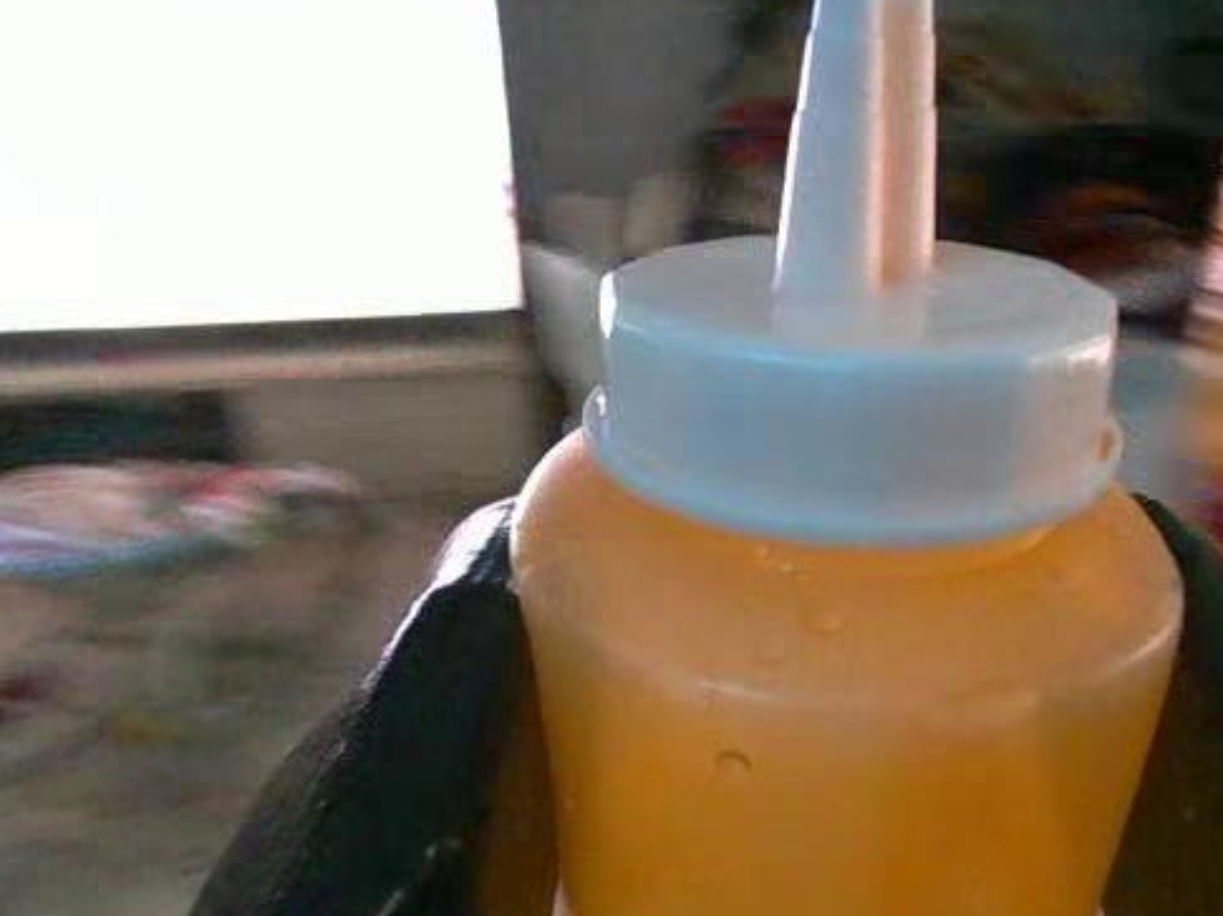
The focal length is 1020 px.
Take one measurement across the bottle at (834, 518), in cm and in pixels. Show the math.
True size ≈ 4.5 cm
Edges: (518, 518), (1143, 518)
Apparent size = 1143 - 518 = 625 px
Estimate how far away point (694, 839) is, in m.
0.066
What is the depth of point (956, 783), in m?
0.061
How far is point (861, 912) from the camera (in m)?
0.067
